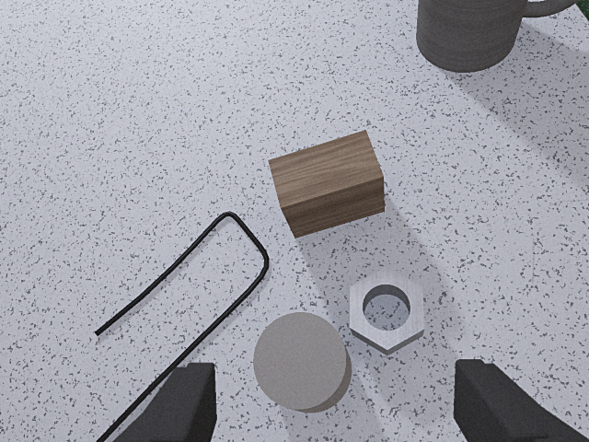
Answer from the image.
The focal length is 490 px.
Along the viewing direction, how far away is the block near (x=329, y=184)? Round it.

Maybe 26cm.

So how far is the nut near (x=391, y=287) from the cylinder near (x=302, y=363)? Round it.

My estimate is 7cm.

Between the surface at (x=231, y=343) and the cylinder near (x=302, y=363), which is at greater depth?

It would be the surface at (x=231, y=343).

Judging from the image, how far is the surface at (x=265, y=186) from the block near (x=329, y=184)? Round it.

Around 7cm.

From the camera, how far is the nut near (x=391, y=287)? Round it.

It's roughly 27cm from the lens.

Please estimate how far the surface at (x=435, y=390) lies from the surface at (x=550, y=337). Round it.

Close to 7cm.

Along the camera's viewing axis, how much farther is the surface at (x=265, y=186) than the surface at (x=294, y=357)? Round it.

The gap is 9cm.

Can you tell how far the surface at (x=550, y=337) is from the camera? Round it.

About 26cm from the camera.

